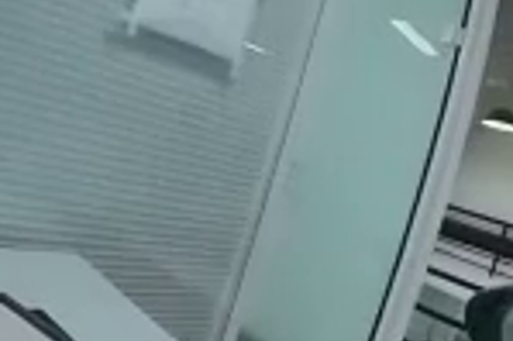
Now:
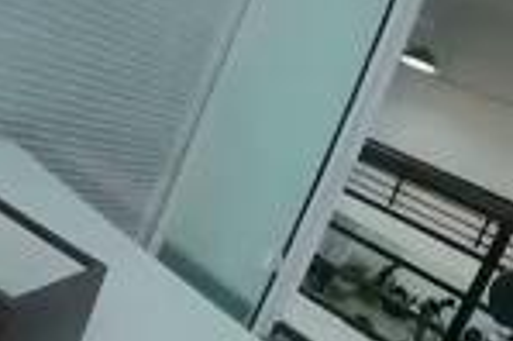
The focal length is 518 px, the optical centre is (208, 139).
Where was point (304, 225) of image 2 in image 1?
[389, 310]
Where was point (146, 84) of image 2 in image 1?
[206, 185]
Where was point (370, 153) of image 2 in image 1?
[453, 228]
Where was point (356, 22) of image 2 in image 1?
[423, 95]
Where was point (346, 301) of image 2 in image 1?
out of view
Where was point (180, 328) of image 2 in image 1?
out of view
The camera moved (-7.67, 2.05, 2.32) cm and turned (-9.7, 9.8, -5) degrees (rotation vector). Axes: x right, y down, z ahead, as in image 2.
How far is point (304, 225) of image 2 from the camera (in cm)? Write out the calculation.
In image 1: (389, 310)
Lens distortion: too large to triangulate
Depth by eye ≈ 230.9 cm
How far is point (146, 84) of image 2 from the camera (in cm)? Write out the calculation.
In image 1: (206, 185)
Lens distortion: small
Without the rotation = (206, 185) rotated by (9.7, -9.8, 5) degrees = (116, 93)
Disparity in x = 116 - 146 = -30 px
Pixels from centre = 116 - 208 = -92 px
Depth = (focal length * move right - pixels from centre * move ahead) / disparity = (518 * (-7.67) - (-92) * 2.32) / (-30) = (-3973.06 - (-213.44)) / (-30) = -3759.62 / (-30) = 125.3 cm
